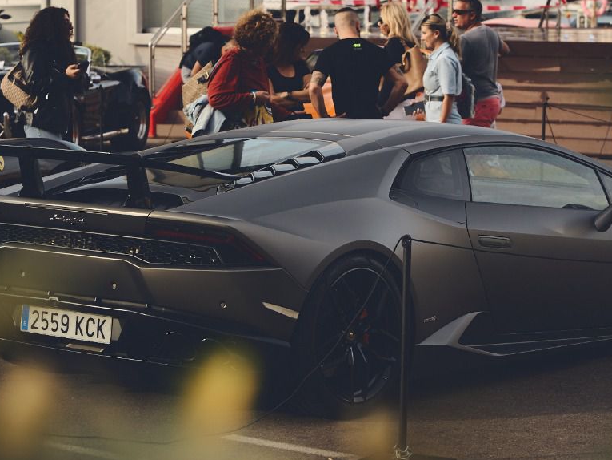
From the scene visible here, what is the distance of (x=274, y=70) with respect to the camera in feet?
36.3

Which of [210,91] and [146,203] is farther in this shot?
[210,91]

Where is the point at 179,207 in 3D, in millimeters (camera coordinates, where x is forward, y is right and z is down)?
(5709, -506, -91)

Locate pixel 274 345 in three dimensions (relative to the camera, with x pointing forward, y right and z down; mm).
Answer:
(5612, -123, 455)

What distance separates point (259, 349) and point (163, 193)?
82 centimetres

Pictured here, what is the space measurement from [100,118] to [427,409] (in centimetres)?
1154

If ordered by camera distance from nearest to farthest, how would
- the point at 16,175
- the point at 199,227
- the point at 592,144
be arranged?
1. the point at 199,227
2. the point at 16,175
3. the point at 592,144

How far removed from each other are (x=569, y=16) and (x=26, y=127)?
37.7 metres

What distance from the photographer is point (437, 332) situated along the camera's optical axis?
6161mm

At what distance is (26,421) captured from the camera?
590 centimetres

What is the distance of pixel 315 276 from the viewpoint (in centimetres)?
571

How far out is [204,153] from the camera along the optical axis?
261 inches

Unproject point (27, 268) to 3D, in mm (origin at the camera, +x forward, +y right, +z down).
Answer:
(5947, -1160, 158)

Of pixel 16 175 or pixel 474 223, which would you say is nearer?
pixel 474 223

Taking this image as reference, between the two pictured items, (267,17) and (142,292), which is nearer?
(142,292)

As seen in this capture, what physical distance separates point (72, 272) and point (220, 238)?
2.18 feet

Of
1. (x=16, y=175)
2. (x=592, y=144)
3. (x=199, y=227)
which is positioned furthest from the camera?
(x=592, y=144)

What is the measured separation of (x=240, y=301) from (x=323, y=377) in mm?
501

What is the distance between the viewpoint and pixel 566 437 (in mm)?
5704

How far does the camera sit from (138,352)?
568 cm

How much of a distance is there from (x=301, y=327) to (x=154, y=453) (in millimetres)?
772

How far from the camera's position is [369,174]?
244 inches

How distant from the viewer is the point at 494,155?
6.77 metres
